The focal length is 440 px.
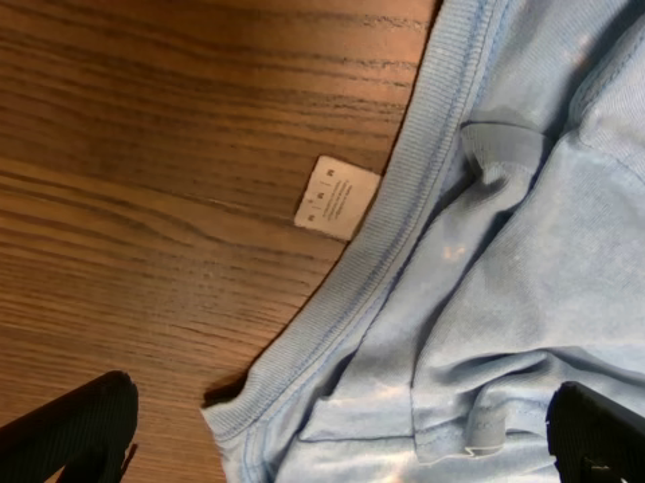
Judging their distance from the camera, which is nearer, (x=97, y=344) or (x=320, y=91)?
(x=320, y=91)

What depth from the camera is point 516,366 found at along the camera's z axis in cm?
18.1

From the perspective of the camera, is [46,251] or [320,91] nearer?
[320,91]

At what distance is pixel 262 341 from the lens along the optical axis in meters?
0.18

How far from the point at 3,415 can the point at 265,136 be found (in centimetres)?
17.2

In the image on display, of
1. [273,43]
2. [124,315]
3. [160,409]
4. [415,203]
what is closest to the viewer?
[273,43]

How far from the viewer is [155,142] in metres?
0.14

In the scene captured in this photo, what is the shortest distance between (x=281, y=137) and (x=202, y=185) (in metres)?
0.03

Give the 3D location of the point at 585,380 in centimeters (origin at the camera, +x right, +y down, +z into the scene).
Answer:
(11.5, 6.1, 18.3)

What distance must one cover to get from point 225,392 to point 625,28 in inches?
7.84

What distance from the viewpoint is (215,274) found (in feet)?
0.54

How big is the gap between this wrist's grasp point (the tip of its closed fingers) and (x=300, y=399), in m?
0.10

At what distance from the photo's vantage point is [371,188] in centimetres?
15.1

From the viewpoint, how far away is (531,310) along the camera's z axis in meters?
0.17

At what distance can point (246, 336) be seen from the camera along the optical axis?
0.589 ft

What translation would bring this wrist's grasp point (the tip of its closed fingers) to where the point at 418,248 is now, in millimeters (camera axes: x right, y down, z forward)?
(31, -31, 64)

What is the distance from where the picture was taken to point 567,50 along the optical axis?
0.13 m

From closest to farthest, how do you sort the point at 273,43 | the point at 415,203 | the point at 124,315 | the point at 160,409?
the point at 273,43 → the point at 415,203 → the point at 124,315 → the point at 160,409

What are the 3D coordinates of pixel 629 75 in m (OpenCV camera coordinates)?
(0.095, -0.051, 0.129)

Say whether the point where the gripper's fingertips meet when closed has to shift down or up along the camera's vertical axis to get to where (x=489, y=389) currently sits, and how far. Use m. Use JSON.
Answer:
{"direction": "down", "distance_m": 0.031}

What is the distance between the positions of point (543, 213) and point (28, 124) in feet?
0.56

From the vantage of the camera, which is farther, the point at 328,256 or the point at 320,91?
the point at 328,256

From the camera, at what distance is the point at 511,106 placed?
13.9cm

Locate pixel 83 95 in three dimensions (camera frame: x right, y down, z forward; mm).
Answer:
(-73, -45, 137)

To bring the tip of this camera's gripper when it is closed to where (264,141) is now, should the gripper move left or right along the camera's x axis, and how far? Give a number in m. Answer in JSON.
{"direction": "left", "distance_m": 0.023}

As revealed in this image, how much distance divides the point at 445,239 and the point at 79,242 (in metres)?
0.13

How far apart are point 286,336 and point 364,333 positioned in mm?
32
